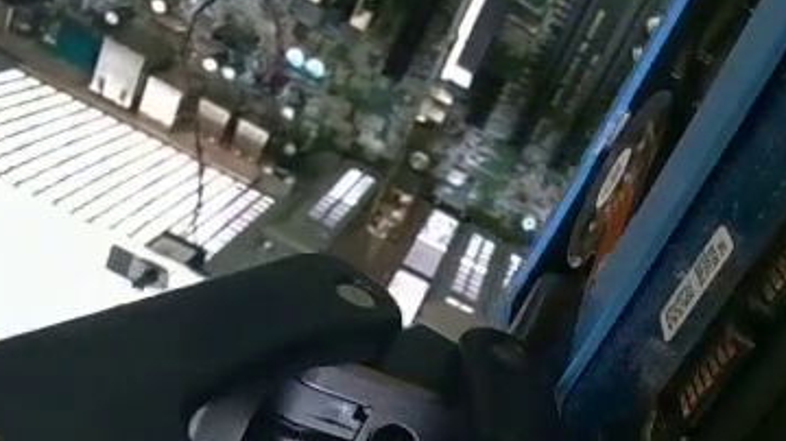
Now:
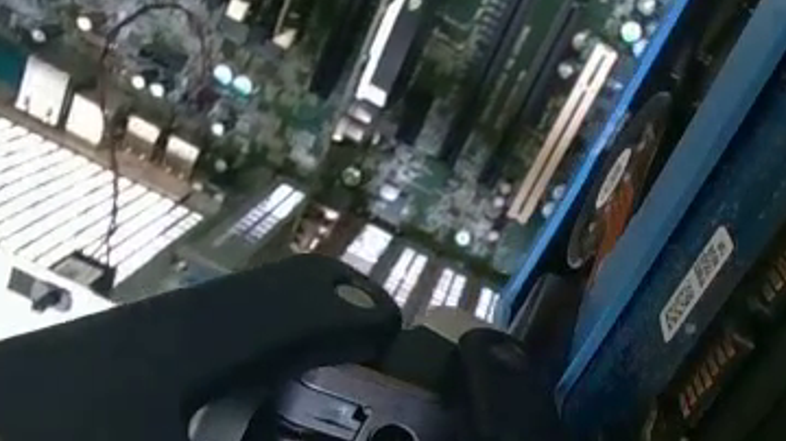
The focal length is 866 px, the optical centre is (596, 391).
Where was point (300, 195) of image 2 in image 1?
[370, 179]
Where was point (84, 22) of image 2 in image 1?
[158, 5]
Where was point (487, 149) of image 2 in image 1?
[558, 133]
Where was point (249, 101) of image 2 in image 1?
[320, 84]
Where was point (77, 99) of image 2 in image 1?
[151, 81]
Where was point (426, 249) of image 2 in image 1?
[494, 236]
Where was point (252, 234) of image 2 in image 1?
[330, 217]
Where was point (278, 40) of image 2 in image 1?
[355, 22]
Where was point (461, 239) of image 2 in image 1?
[528, 224]
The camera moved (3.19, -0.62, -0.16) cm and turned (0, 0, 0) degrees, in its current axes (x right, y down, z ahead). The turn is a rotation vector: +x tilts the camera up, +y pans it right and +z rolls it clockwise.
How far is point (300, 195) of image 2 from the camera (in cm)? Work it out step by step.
Match in image 1: (370, 179)
Lens distortion: small
With the camera's turn undone = (370, 179) rotated by (0, 0, 0) degrees = (370, 179)
Disparity in x = 370 − 300 = 70 px
Pixels from centre = 370 − 596 = -226 px
Depth = (focal length × move right − pixels from centre × move ahead) ÷ disparity = (866 × 3.19 − (-226) × (-0.16)) ÷ 70 = (2762.54 − 36.16) ÷ 70 = 2726.38 ÷ 70 = 38.9 cm
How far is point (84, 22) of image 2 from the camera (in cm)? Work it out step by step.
Match in image 1: (158, 5)
Lens distortion: too large to triangulate
Depth by eye ≈ 35.7 cm
